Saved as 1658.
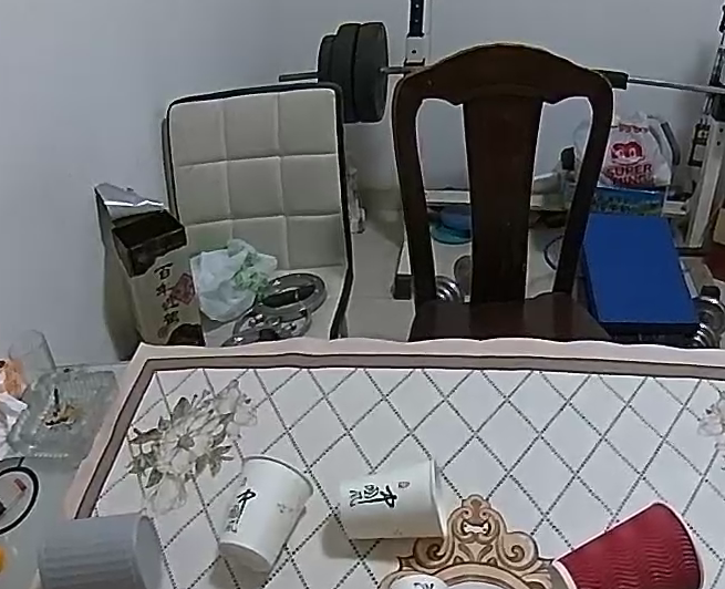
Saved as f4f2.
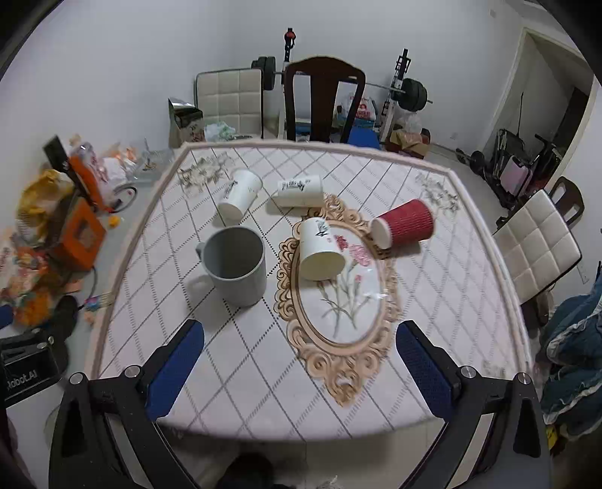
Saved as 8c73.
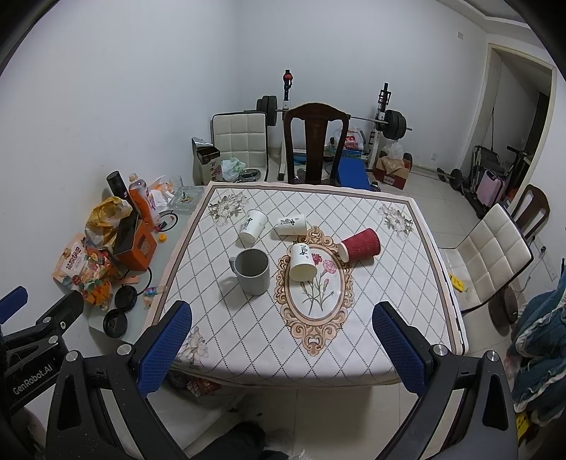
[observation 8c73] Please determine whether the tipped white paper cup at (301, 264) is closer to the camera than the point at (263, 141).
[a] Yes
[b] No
a
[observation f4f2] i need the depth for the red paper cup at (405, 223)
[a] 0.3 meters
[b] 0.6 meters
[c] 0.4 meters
c
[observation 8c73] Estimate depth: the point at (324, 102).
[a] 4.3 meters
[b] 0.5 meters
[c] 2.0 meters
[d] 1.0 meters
c
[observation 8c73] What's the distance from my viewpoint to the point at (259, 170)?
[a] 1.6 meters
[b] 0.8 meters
a
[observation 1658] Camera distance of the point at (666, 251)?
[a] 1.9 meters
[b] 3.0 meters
a
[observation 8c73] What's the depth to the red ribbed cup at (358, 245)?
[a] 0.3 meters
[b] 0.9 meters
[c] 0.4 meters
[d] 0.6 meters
d
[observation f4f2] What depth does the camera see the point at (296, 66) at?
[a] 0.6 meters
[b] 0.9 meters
b
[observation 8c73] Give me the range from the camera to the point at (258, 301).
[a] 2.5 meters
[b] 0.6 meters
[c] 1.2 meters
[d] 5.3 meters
b
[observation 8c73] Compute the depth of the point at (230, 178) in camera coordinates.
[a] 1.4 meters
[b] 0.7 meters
a
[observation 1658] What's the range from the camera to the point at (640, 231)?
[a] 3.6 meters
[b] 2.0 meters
b
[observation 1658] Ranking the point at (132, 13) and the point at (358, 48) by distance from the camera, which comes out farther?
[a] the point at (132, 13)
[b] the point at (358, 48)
b
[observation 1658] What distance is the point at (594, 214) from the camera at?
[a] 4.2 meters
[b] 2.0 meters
b
